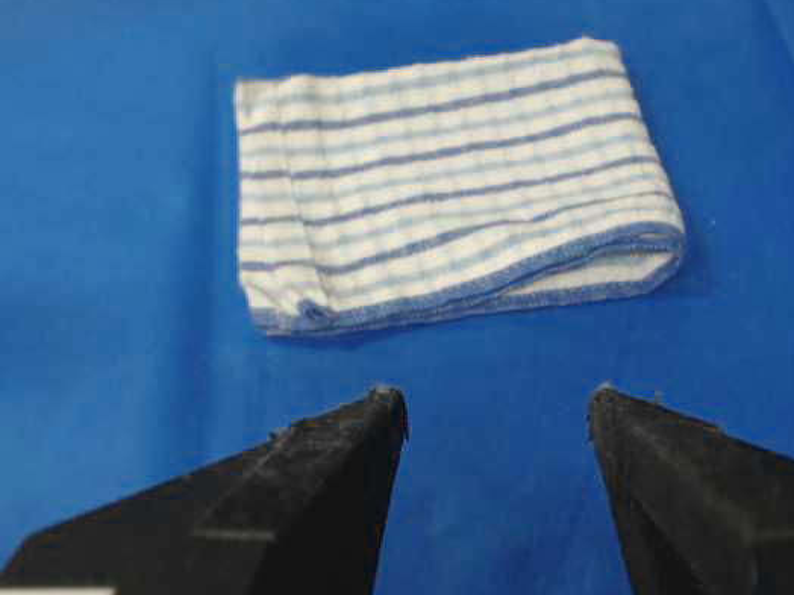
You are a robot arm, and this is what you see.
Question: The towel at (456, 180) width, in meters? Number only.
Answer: 0.182

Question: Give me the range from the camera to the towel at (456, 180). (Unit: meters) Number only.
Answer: 0.434

